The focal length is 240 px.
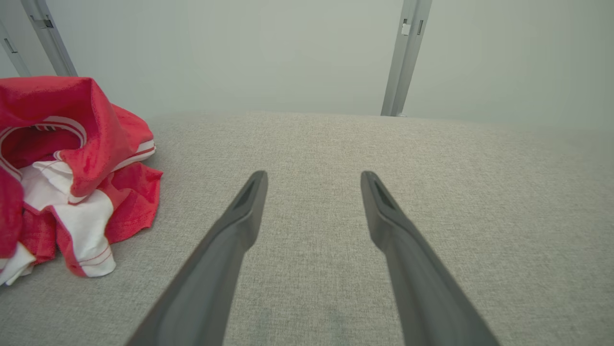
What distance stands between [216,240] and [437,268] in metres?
0.063

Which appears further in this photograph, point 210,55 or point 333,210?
point 210,55

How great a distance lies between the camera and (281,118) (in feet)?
1.346

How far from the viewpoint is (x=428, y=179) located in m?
0.265

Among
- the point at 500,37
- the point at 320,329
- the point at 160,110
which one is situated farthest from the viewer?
the point at 160,110

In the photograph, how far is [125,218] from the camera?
209mm

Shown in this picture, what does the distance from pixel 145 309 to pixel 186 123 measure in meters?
0.300

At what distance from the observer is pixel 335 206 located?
23.1cm

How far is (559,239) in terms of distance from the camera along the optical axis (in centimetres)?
20.0

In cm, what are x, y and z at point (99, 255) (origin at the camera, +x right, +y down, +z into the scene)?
(-15.8, 6.9, 17.0)

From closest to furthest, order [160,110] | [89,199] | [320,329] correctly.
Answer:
[320,329] → [89,199] → [160,110]

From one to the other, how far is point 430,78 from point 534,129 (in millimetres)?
333

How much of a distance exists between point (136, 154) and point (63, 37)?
0.777 m

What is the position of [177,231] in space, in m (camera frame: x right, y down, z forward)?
(-0.116, 0.059, 0.208)

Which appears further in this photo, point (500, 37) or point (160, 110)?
point (160, 110)

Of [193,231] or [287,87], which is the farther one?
[287,87]

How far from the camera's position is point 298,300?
0.166 m

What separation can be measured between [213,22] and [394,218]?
72.0 centimetres

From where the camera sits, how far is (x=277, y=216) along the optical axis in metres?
0.221

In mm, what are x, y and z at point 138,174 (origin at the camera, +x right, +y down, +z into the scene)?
(-176, 10, 241)

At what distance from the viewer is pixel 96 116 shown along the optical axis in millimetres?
186

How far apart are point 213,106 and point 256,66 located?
0.199 meters

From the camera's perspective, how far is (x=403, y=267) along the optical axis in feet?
0.217
